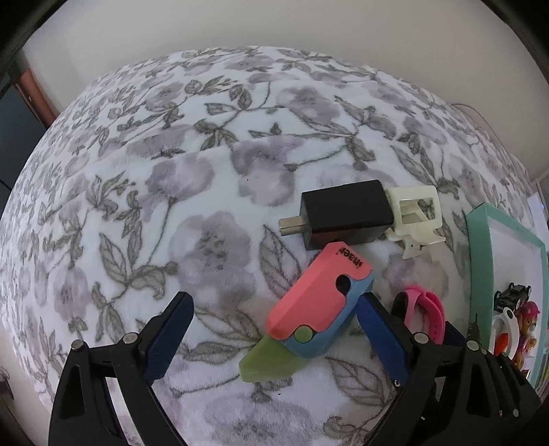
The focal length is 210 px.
farther from camera: the spot at <215, 135> or the spot at <224, 84>?
Answer:
spot at <224, 84>
nearer the camera? the spot at <299, 402> or the spot at <138, 194>
Answer:
spot at <299, 402>
Nearer to camera: the spot at <377, 344>, or the spot at <274, 289>?
Answer:
spot at <377, 344>
Find the depth of the spot at <169, 184>. Report lengths in cm. Just the number.
Answer:
16.4
Based on this photo, what's the distance between the spot at <224, 84> and the spot at <215, 135> (cm)? Just the number.
Answer:
11.2
How far apart, point to point, are the spot at <169, 184> and the spot at <299, 402> (cm)? Just the number.
Answer:
19.6
